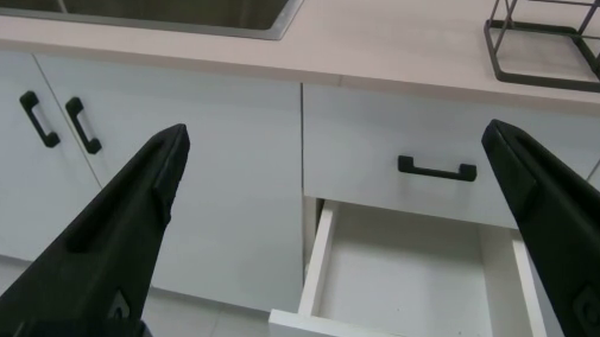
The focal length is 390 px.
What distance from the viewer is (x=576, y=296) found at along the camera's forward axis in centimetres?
8.6

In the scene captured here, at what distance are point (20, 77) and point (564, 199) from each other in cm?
69.4

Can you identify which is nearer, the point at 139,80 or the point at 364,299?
the point at 139,80

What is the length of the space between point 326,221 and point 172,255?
14.91 inches

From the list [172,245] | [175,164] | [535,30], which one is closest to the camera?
[175,164]

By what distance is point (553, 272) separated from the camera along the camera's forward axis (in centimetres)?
9.6

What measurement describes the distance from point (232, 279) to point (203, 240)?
134 millimetres

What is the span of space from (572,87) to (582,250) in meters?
0.42

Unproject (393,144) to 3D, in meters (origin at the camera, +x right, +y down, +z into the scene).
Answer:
(0.125, -0.032, 0.513)

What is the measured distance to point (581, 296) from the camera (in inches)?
3.30

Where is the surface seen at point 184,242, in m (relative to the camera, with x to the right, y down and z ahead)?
(-0.229, 0.148, 0.786)

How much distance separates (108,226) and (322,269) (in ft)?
1.79

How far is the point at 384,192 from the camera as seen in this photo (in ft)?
1.90

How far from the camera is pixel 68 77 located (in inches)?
21.87

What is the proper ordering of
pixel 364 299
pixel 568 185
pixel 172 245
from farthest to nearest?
pixel 172 245
pixel 364 299
pixel 568 185

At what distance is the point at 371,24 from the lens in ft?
1.80

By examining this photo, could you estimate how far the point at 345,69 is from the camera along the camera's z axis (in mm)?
451

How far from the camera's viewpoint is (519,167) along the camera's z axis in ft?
0.36

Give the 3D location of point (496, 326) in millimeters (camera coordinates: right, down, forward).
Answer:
(316, 256, 621)

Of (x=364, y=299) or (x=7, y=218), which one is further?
(x=7, y=218)

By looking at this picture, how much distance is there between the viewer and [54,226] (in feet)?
2.81

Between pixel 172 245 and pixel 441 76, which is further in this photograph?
pixel 172 245

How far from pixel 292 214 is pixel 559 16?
0.52 meters
